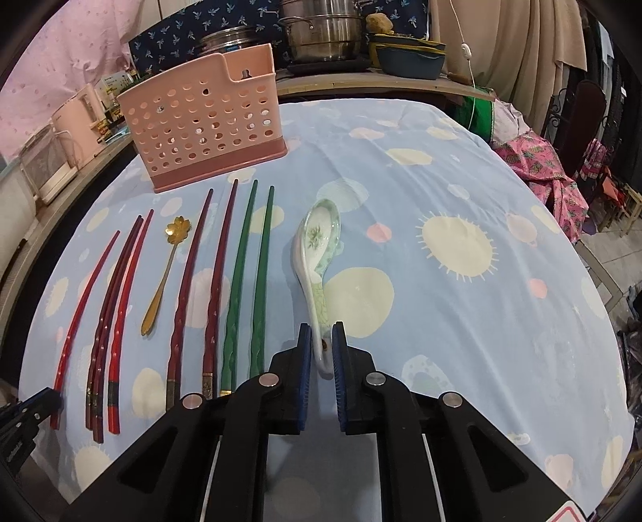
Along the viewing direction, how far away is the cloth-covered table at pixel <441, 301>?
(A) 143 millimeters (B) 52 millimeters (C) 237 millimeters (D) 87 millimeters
A
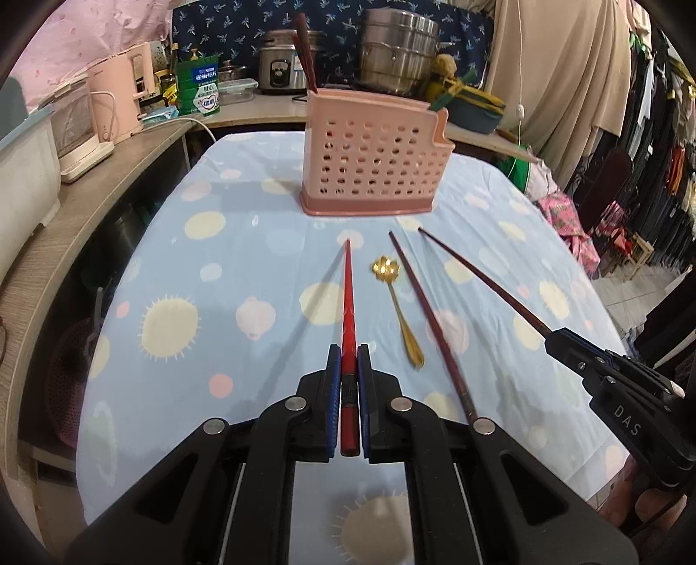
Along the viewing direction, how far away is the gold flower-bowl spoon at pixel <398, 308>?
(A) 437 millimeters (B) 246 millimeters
B
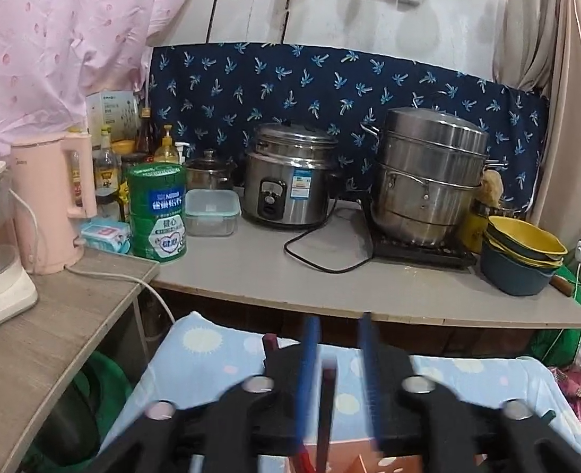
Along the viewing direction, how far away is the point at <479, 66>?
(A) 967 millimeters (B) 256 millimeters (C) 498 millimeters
A
